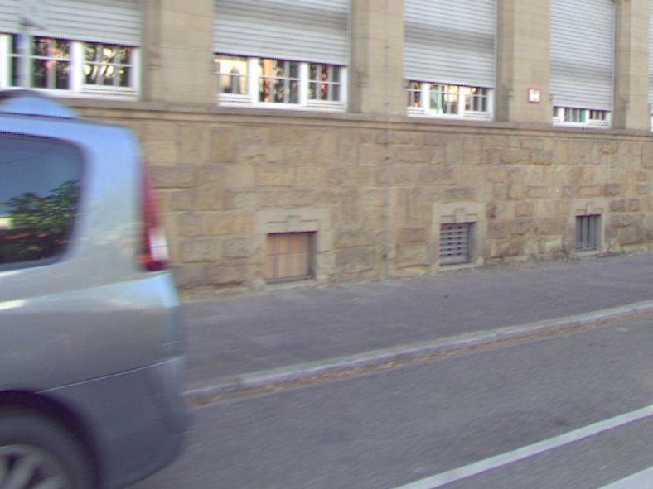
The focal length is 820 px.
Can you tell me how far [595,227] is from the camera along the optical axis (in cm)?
1287

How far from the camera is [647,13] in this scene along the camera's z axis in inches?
514

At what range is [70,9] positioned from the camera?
7.72 metres

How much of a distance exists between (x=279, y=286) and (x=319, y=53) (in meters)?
2.66

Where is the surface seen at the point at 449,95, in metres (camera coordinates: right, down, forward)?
(1.65, -1.92, 10.85)

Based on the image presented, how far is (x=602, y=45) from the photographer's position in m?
12.8

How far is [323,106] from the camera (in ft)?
31.7

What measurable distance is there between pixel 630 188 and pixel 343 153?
5934mm

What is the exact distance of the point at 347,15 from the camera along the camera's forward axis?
9670 mm

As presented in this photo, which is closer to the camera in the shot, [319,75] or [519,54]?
[319,75]

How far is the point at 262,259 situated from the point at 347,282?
117 cm

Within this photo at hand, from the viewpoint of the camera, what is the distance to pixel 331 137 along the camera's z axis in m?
9.32

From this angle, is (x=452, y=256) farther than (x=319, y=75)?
Yes

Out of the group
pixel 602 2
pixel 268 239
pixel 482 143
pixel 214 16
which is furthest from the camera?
pixel 602 2

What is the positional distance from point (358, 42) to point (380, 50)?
29cm

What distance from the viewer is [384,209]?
9929mm

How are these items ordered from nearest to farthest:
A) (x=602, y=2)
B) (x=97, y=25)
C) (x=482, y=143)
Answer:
1. (x=97, y=25)
2. (x=482, y=143)
3. (x=602, y=2)

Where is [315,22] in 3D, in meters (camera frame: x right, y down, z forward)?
(-0.13, -2.49, 9.43)

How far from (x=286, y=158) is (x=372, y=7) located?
83.5 inches

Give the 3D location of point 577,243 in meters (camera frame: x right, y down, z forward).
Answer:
(3.79, -0.01, 12.30)

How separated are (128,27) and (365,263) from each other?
376 centimetres

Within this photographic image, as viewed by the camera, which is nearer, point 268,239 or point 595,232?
point 268,239

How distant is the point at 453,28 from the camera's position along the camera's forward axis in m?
10.8
